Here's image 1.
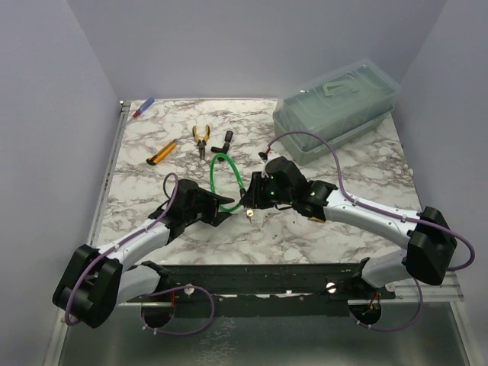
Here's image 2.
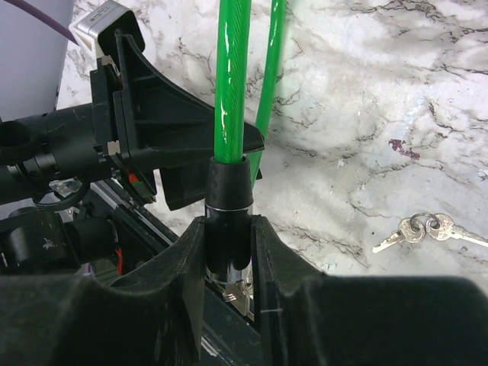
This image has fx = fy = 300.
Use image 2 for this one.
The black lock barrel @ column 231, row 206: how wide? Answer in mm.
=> 19mm
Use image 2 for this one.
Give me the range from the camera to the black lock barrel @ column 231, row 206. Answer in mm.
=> 122mm
